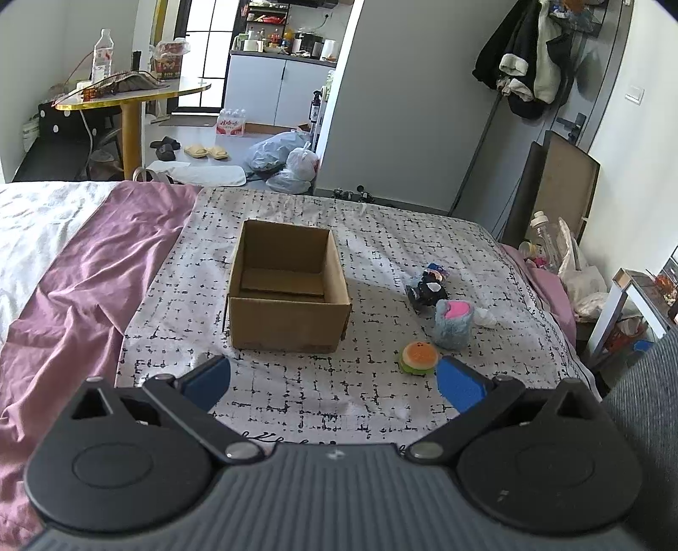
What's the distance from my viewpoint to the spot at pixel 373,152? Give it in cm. Around 168.0 cm
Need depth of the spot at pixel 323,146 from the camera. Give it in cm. Around 167.3 cm
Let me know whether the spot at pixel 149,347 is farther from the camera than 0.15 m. Yep
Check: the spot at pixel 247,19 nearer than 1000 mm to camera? Nope
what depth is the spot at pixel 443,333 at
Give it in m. Around 0.483 m
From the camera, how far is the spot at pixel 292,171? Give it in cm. Around 173.6 cm
